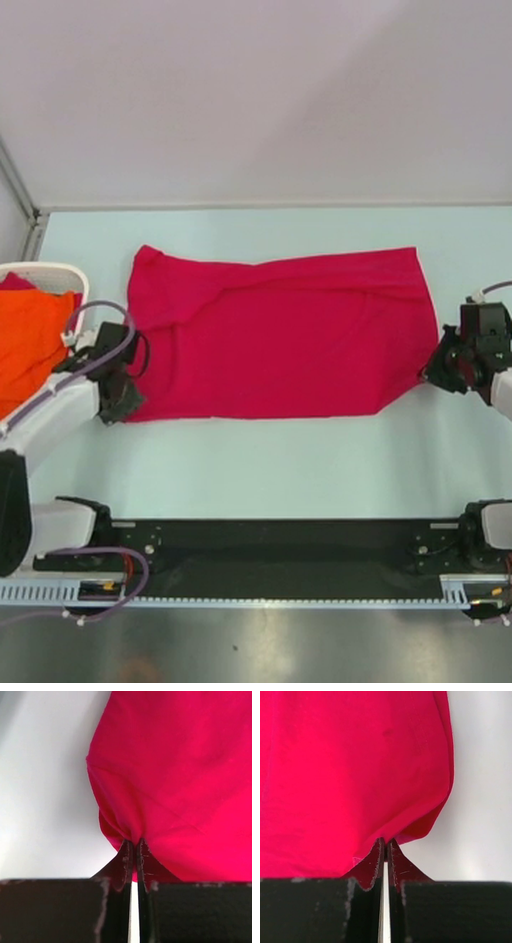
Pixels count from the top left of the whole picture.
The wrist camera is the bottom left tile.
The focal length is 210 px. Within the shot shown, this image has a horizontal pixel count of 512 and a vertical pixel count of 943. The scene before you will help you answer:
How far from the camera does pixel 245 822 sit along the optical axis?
0.145 meters

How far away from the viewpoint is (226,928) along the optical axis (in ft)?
0.095

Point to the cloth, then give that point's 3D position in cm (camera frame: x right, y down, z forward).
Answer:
(188, 769), at (4.2, -3.1, 13.4)

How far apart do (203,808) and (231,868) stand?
60mm

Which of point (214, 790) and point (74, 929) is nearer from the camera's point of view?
point (74, 929)

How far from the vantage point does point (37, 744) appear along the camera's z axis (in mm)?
134

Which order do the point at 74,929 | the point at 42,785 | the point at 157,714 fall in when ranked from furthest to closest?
the point at 42,785
the point at 157,714
the point at 74,929

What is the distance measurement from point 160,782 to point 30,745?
88mm

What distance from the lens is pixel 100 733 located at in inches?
5.03

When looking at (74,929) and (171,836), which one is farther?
(171,836)

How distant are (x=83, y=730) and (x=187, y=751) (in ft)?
0.220

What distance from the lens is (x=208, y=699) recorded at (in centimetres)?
11.7

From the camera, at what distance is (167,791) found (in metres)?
0.140

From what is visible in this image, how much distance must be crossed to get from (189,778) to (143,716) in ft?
0.160

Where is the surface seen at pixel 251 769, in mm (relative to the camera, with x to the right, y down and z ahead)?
(85, -32, 133)

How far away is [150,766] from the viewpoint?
0.135 meters

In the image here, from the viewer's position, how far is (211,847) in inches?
6.02

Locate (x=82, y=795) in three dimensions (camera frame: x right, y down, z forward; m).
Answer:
(-0.031, -0.015, 0.146)
